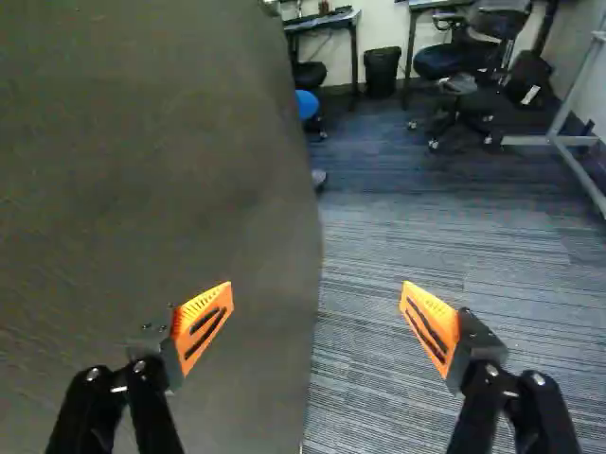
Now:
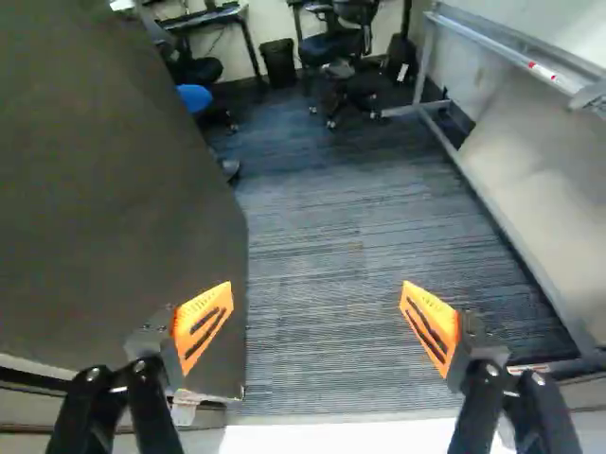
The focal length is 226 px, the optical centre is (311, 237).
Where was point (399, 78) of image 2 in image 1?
[524, 101]
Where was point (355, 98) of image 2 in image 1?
[465, 118]
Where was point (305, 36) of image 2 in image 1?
[420, 46]
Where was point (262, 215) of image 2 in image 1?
[343, 237]
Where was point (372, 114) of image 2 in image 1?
[488, 140]
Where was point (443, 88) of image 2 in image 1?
[588, 121]
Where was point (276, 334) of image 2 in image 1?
[346, 391]
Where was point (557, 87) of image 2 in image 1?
out of view
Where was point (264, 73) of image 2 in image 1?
[362, 81]
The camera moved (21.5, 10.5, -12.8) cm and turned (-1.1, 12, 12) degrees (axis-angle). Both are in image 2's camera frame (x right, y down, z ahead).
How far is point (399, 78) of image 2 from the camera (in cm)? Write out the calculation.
Match in image 1: (524, 101)
Lens distortion: too large to triangulate
Estimated depth ≈ 224.4 cm
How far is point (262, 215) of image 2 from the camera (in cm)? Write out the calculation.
Match in image 1: (343, 237)
Lens distortion: small
Corrected for the turn = (343, 237) rotated by (1.1, -12, -12) degrees = (295, 231)
Shift in x = 295 - 262 = 33 px
Pixels from centre = 295 - 311 = -16 px
Depth = (focal length · move right - pixels from centre · move ahead) / shift = (226 · 21.5 - (-16) · (-12.8)) / 33 = (4859 - 204.8) / 33 = 4654.2 / 33 = 141.0 cm
